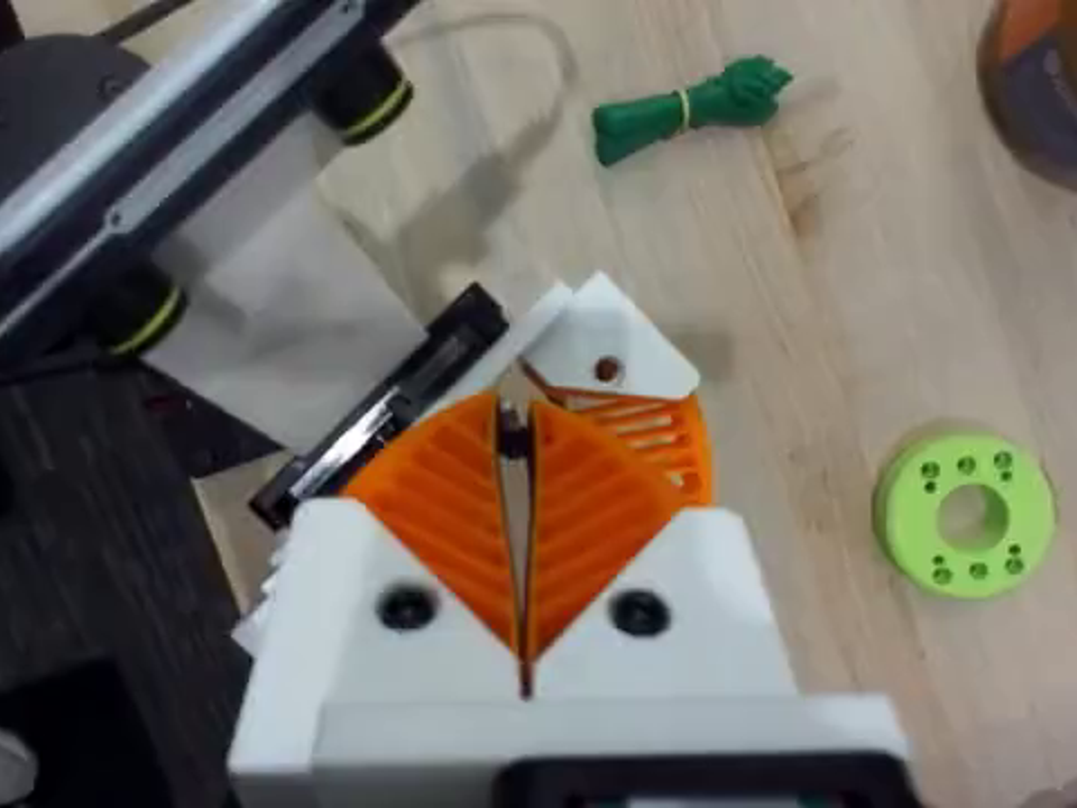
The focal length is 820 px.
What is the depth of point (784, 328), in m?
0.445
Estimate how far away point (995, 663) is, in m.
0.457
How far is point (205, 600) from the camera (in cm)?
130.1
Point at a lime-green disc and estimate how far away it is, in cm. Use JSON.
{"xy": [977, 562], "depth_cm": 43.2}
